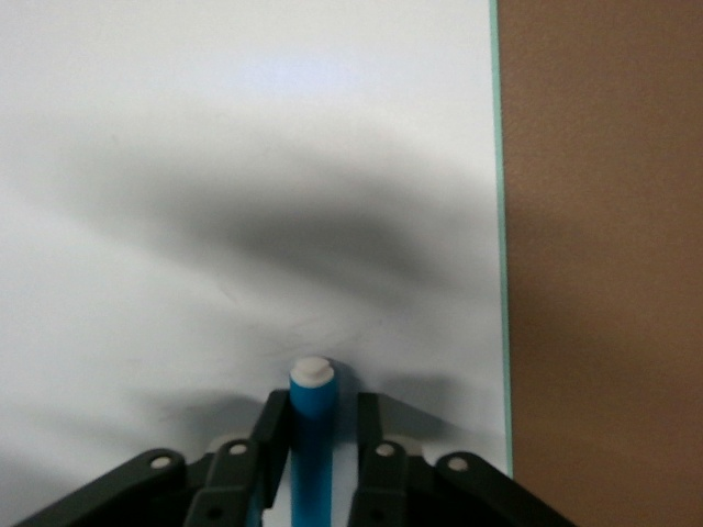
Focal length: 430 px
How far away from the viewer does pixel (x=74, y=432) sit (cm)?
16.2 cm
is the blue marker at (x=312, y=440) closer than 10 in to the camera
yes
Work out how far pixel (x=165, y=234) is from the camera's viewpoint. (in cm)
14.6 cm
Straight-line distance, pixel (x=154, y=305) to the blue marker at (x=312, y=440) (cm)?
7.4 cm
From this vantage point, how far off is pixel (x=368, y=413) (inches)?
5.5 in
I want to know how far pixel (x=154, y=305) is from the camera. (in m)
0.151 m
